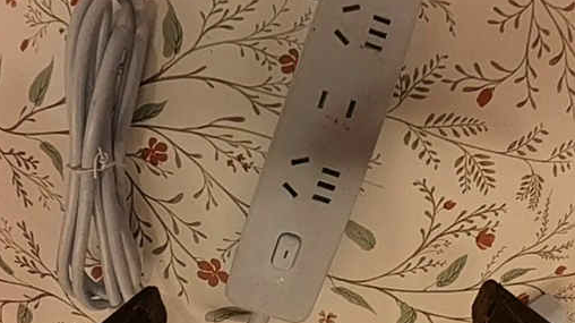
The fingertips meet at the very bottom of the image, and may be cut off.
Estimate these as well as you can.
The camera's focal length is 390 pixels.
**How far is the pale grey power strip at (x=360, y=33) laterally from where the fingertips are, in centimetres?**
1.9 cm right

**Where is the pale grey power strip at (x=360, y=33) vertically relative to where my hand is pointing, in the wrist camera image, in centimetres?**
4.9 cm up

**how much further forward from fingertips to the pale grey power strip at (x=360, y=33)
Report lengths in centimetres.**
10.0 cm

